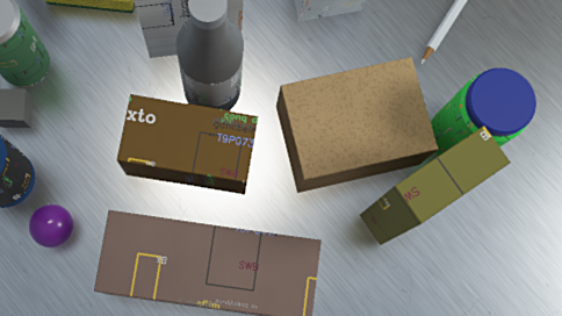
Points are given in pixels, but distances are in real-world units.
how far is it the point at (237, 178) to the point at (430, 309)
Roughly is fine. About 9 inches, straight-line.
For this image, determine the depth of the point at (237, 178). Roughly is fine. 29 inches from the camera.
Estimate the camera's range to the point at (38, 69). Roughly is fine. Somewhere near 32 inches.
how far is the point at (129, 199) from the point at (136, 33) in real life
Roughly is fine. I get 7 inches.
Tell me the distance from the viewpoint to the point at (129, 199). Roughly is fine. Roughly 32 inches.
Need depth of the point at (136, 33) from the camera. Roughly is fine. It's about 34 inches away.
